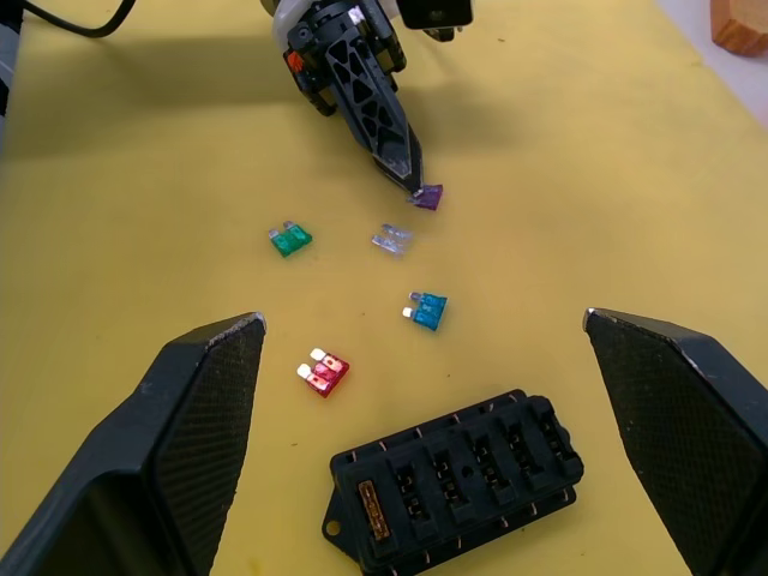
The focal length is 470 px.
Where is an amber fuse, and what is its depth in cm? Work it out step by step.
Pixel: (373, 510)
Edges: (364, 482), (384, 539)
Size in pixels = sqrt((384 - 364)^2 + (539 - 482)^2) = 60 px
Physical size ≈ 2.0 cm
Distance from the camera = focal length * physical size / size in pixels = 470 * 2.0 / 60 = 15.7 cm
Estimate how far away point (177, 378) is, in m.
0.067
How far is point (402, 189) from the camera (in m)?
0.278
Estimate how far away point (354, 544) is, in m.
0.174
